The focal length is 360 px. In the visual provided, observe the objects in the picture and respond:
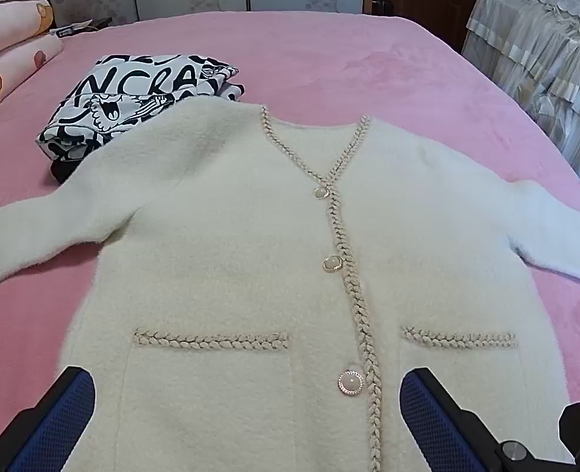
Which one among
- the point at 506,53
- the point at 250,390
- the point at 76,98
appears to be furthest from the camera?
the point at 506,53

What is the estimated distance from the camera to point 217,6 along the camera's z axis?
6.224ft

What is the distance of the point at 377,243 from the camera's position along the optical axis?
425 mm

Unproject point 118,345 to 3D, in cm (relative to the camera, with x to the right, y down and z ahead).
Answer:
(-16.3, 10.4, 31.1)

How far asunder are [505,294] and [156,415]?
40.0 cm

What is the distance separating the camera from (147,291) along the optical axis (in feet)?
1.18

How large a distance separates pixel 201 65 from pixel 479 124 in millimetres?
572

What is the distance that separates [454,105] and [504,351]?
60.1 centimetres

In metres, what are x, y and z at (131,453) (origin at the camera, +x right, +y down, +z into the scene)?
(-0.128, 0.181, 0.244)

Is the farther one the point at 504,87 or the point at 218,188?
the point at 504,87

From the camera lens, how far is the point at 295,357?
314 millimetres

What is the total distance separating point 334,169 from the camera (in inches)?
20.66

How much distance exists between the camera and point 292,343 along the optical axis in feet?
1.06

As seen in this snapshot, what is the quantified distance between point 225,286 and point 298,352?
0.10 m

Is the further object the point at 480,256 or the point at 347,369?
the point at 480,256

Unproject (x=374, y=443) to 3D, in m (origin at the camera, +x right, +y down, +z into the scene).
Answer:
(0.075, 0.168, 0.260)

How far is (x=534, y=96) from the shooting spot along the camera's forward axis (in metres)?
1.16

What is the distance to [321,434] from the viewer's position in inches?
10.47

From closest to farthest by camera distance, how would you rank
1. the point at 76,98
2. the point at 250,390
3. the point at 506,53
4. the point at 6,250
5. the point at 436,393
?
the point at 436,393 → the point at 250,390 → the point at 6,250 → the point at 76,98 → the point at 506,53

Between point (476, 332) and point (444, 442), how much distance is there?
305 millimetres

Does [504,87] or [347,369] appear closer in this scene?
[347,369]

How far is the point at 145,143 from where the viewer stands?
0.48 m

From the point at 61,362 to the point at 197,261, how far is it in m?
0.18
